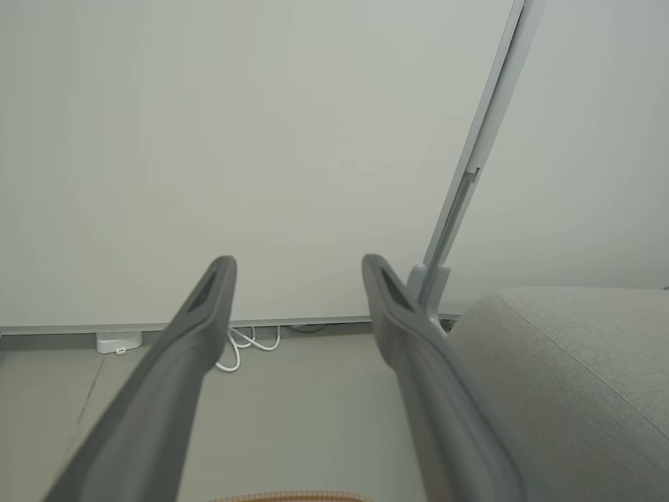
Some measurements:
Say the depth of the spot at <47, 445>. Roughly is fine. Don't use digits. Five hundred twenty-three millimetres.
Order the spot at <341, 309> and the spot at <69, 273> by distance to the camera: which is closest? The spot at <69, 273>.
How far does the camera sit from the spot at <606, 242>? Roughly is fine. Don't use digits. One thousand seventy-nine millimetres.
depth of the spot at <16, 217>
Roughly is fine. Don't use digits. Five hundred thirty-nine millimetres.
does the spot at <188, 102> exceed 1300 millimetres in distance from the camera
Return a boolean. False
